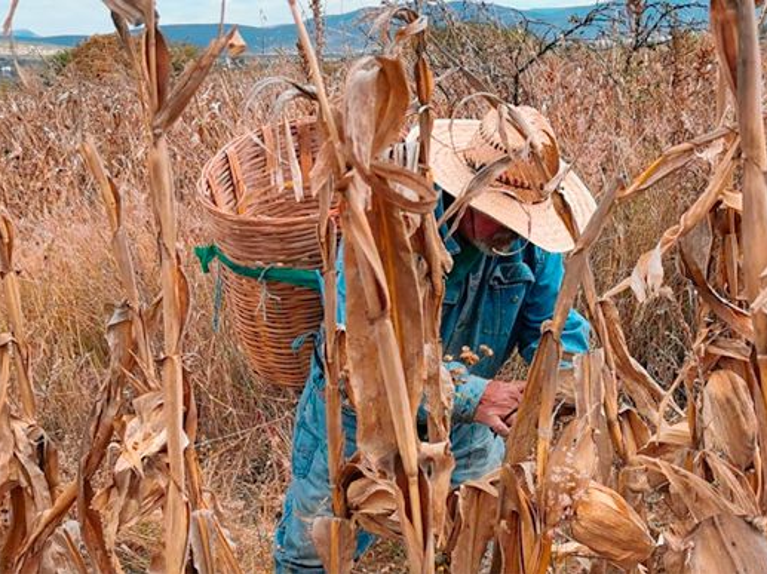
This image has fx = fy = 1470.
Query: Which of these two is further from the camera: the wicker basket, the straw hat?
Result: the wicker basket
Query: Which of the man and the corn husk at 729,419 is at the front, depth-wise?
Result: the corn husk
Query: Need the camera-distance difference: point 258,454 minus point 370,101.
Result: roughly 8.4 ft
